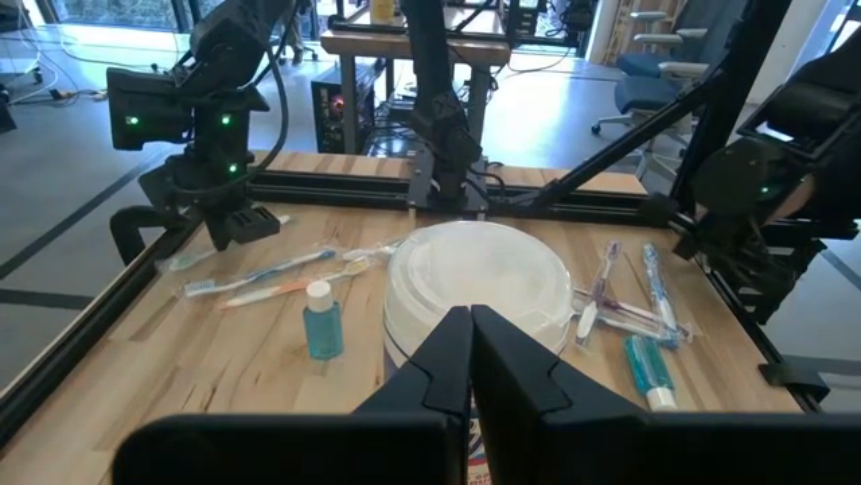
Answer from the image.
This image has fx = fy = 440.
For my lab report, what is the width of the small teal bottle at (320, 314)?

I'd put it at 33 mm.

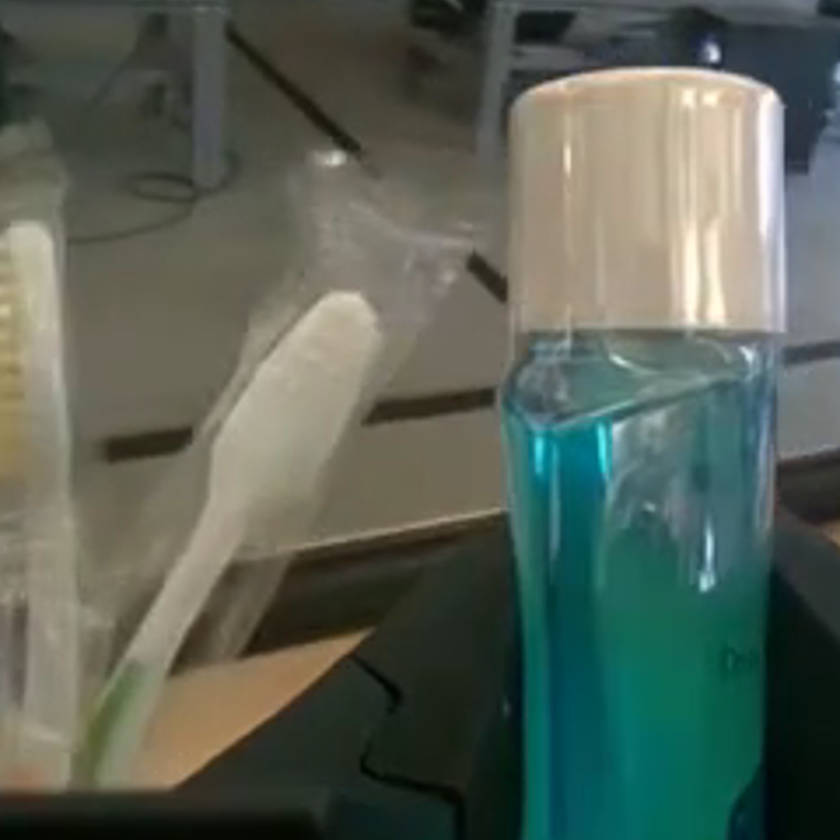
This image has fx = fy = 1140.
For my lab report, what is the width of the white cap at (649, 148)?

I'd put it at 21 mm.

